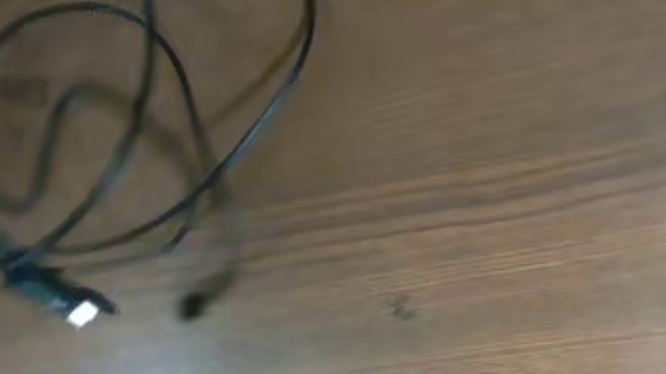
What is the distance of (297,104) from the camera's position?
1.208ft

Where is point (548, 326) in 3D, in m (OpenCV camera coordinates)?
(0.112, 0.072, 0.339)

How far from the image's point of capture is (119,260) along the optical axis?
1.430 feet

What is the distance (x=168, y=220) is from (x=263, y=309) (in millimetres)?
76

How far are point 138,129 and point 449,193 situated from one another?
182mm

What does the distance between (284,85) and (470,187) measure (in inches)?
4.32

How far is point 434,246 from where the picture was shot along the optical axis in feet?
1.164

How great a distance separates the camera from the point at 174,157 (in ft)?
1.324

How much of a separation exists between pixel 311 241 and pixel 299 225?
1.2cm

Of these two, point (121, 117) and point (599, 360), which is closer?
point (599, 360)

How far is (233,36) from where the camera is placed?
0.374 m

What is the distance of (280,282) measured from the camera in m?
0.395

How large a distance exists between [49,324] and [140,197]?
0.402 ft

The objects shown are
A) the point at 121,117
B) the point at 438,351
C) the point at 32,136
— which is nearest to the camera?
the point at 438,351

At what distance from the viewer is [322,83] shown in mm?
360

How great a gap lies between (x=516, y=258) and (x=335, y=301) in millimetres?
106

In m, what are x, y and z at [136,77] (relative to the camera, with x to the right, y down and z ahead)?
(-0.106, -0.059, 0.402)

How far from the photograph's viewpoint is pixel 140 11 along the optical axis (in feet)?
1.285

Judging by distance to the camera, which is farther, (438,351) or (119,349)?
(119,349)

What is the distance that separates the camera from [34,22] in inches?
16.51

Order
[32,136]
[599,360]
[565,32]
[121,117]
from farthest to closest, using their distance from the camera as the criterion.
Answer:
[32,136]
[121,117]
[599,360]
[565,32]

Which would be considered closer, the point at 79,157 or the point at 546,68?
the point at 546,68

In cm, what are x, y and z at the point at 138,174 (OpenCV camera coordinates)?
(-11.0, -0.6, 41.6)
